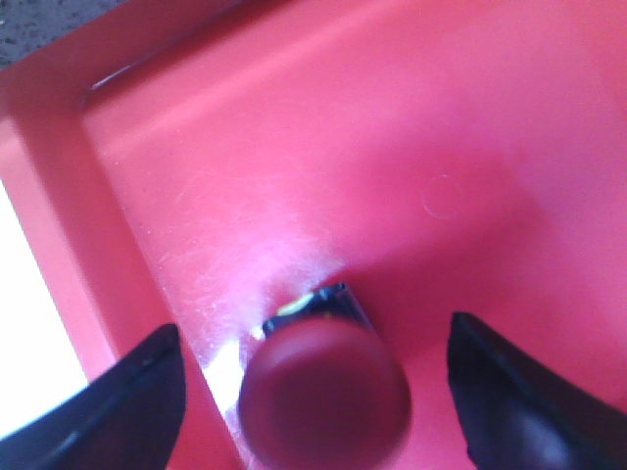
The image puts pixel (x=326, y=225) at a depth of 18.2 cm.
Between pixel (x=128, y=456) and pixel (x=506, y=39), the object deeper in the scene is pixel (x=506, y=39).
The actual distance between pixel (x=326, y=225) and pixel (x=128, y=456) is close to 11.2 cm.
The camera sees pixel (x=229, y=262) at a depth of 18.5 cm.
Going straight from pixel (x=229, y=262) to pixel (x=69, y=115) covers 8.5 cm.
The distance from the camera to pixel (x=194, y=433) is 16.8 cm.
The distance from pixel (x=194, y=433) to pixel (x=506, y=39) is 18.1 cm.
